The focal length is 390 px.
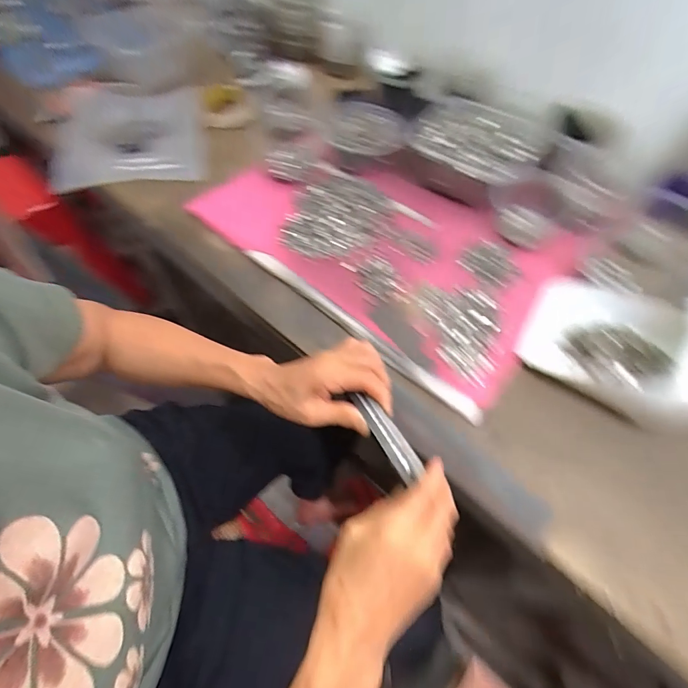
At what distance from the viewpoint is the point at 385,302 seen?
525 mm

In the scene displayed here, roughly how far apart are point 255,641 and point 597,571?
1.241 feet

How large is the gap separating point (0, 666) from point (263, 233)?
0.514m

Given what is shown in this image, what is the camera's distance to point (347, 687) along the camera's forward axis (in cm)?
23.9

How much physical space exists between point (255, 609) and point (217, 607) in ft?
0.144

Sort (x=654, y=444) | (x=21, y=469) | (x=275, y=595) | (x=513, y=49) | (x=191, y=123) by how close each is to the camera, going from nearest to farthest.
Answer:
(x=21, y=469) < (x=654, y=444) < (x=275, y=595) < (x=513, y=49) < (x=191, y=123)

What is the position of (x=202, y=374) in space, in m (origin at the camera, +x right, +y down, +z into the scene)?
(-0.145, 0.031, 0.395)

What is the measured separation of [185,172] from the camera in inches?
25.82

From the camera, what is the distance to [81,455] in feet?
0.911

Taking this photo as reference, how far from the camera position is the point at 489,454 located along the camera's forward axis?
425 mm

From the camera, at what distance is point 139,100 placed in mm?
743

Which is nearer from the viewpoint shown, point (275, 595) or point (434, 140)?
point (275, 595)

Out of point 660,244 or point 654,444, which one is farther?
point 660,244

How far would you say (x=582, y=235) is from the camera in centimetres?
55.0

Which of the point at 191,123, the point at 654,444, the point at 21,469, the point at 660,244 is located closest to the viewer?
the point at 21,469

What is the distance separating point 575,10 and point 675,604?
0.762 meters

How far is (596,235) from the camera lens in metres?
0.542

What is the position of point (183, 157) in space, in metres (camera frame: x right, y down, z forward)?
(-0.283, -0.330, 0.679)

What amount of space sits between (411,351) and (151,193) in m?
0.497

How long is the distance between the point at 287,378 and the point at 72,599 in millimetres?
219

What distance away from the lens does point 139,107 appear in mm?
734

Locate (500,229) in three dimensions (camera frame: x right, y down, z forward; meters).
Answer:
(0.237, -0.175, 0.586)

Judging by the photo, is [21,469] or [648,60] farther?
[648,60]
